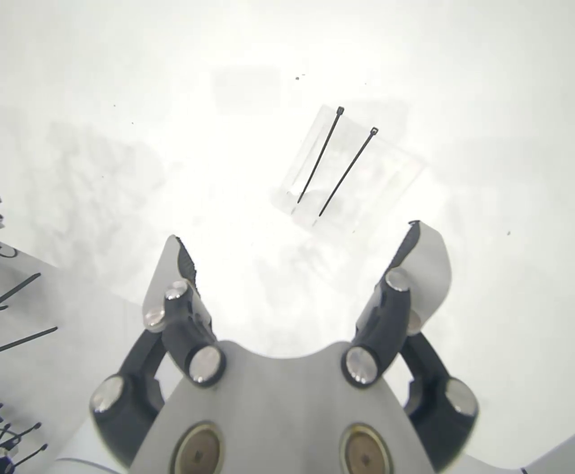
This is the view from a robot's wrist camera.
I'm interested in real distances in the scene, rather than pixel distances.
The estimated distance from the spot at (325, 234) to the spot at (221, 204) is 13.1cm.
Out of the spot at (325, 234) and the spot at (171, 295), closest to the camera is the spot at (171, 295).
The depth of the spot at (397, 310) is 7.2cm.
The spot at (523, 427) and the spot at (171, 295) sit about 43.2cm from each other.
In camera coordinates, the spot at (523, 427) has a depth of 24.5cm.
